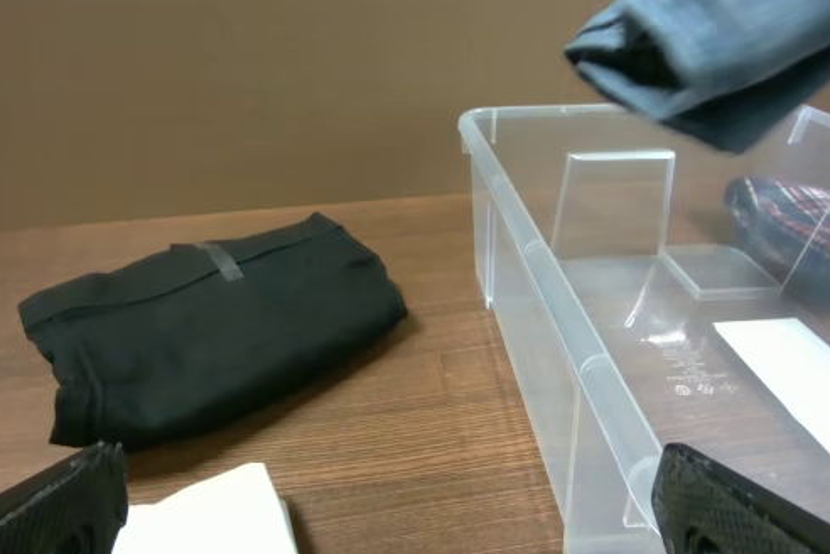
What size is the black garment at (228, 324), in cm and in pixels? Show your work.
True size ≈ 22.5 cm
Edge pixels: (59, 382), (385, 271)
Size in pixels = √((385 - 59)² + (382 - 271)²) = 344 px
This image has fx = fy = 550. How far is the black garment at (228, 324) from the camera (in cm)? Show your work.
Depth = focal length · true size / size in pixels = 550 · 22.5 / 344 = 36.0 cm
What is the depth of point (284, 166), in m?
0.59
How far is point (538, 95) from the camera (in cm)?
58.5
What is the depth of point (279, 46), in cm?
52.7
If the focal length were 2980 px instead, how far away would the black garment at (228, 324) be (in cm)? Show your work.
Depth = focal length · true size / size in pixels = 2980 · 22.5 / 344 = 194.9 cm
